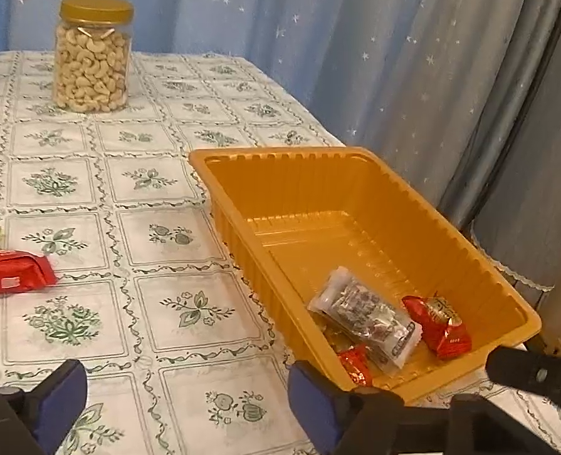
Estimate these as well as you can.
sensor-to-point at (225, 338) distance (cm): 32.1
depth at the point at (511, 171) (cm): 126.1
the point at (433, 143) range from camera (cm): 134.9
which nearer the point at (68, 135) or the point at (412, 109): point at (68, 135)
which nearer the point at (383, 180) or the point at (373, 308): point at (373, 308)
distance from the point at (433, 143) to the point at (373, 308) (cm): 112.7
